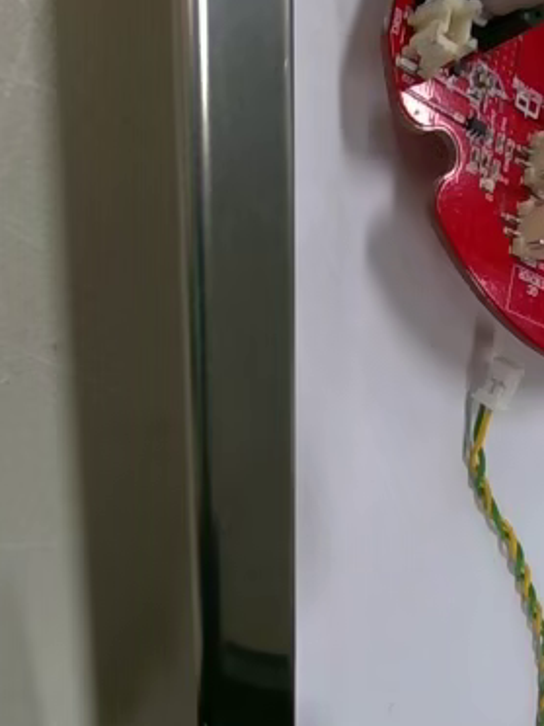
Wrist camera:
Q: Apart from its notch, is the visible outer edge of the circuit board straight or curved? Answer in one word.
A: Curved
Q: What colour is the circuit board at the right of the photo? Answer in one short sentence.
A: The circuit board is red.
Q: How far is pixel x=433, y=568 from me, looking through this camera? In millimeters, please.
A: About 142 millimeters from the camera.
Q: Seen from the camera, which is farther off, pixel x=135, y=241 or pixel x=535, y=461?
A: The farther one is pixel x=535, y=461.
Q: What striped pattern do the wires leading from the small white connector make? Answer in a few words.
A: Twisted green and yellow stripes
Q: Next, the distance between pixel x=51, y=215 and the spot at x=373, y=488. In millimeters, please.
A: roughly 69 millimeters
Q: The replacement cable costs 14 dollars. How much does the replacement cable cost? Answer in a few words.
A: 14 dollars
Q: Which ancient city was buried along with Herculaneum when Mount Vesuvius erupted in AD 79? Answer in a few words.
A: Pompeii
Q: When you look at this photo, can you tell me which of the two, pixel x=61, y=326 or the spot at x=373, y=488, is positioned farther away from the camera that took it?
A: The spot at x=373, y=488, it's more distant.
